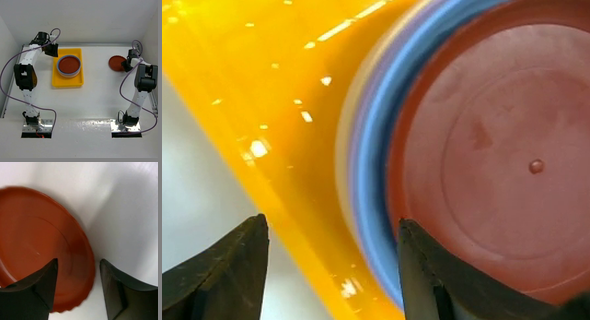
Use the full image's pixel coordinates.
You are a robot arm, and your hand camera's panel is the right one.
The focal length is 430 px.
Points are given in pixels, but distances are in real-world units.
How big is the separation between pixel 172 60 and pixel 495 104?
15.7 cm

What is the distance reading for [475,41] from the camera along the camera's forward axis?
0.687 ft

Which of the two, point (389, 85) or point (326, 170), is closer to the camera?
point (389, 85)

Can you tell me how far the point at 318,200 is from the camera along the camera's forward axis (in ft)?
0.892

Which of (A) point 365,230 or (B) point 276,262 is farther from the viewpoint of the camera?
(B) point 276,262

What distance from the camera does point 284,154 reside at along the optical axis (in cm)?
26.3

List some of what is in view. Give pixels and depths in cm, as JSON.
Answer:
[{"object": "yellow plastic bin", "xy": [241, 11], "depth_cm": 24.6}, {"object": "dark red plate", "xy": [537, 153], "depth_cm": 23.2}]

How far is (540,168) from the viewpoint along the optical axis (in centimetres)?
23.4

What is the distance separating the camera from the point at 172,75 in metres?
0.194

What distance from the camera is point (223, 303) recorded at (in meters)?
0.094

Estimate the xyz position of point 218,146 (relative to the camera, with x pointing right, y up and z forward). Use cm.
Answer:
(-7.6, 0.7, 20.2)

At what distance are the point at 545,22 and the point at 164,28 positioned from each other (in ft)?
0.595

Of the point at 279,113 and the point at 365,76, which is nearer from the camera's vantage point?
the point at 365,76

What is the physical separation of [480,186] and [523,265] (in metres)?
0.054

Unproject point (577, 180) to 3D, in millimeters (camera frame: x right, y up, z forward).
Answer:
(110, -12, 240)

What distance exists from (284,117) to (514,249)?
15.4cm

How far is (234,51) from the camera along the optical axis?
24.8 centimetres

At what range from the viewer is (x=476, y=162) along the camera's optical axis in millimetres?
225
